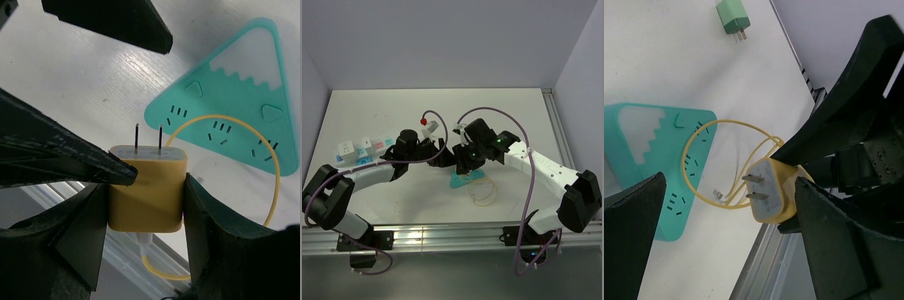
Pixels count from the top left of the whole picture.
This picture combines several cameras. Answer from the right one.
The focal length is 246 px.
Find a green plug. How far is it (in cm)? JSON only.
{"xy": [733, 16], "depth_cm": 36.5}
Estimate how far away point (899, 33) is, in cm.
10.5
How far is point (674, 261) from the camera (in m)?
0.261
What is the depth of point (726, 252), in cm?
32.0
